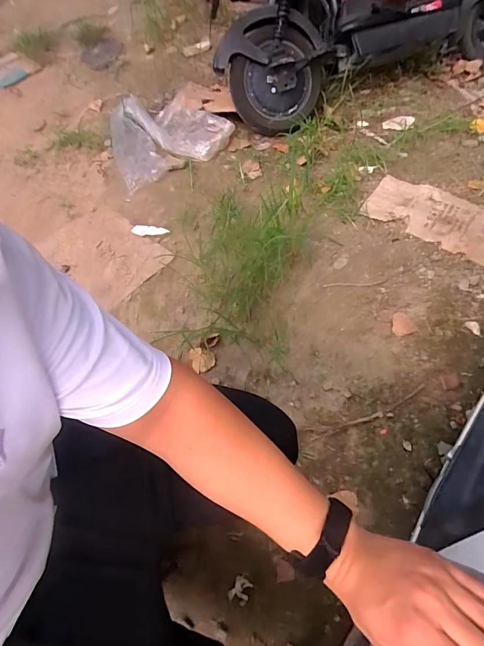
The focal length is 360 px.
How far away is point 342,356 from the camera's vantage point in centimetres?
91.5

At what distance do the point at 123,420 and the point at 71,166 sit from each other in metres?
1.363

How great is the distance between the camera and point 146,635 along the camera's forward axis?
1.244 ft

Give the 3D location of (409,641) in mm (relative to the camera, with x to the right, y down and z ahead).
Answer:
(123, 233, 267)

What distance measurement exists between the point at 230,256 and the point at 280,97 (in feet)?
2.156

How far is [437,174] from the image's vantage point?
3.905 ft

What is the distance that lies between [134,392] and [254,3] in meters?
1.446

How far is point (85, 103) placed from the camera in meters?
1.442

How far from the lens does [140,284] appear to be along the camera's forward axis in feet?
3.582

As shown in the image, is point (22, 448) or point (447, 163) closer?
point (22, 448)

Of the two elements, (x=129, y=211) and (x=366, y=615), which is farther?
(x=129, y=211)

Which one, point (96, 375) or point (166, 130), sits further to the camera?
point (166, 130)

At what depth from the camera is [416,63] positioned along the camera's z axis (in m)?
1.444

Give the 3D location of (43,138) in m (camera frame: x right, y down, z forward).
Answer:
(-0.792, -0.732, 1.450)

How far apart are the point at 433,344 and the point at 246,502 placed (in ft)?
2.518

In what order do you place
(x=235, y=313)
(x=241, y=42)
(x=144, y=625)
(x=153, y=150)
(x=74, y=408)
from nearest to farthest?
(x=74, y=408)
(x=144, y=625)
(x=235, y=313)
(x=241, y=42)
(x=153, y=150)

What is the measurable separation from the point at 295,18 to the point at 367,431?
1215 millimetres

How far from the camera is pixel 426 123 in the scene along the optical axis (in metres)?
1.308

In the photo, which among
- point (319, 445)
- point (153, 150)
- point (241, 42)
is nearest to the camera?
point (319, 445)

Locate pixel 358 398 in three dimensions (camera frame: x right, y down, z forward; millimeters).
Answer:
(280, 182, 872)

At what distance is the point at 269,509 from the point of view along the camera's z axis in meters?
0.344

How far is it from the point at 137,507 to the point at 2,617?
14.9cm

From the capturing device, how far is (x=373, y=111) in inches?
52.19
